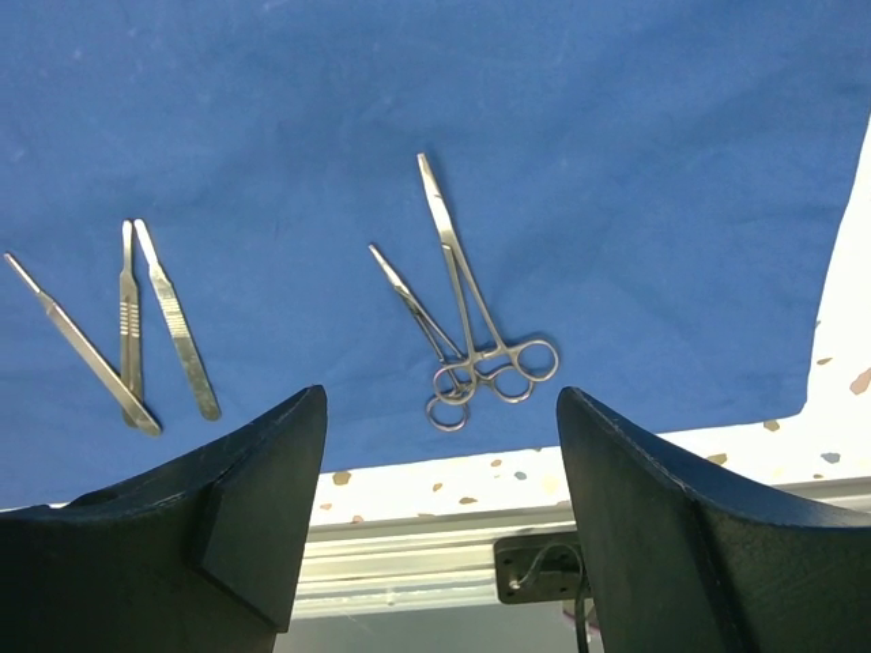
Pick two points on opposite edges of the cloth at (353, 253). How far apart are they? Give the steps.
Real size ≈ 40.0 cm
Opposite edges: (15, 253), (829, 253)
Size in the image = 829 − 15 = 814 px
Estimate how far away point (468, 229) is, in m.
0.254
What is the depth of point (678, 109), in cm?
22.6
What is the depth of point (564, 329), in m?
0.286
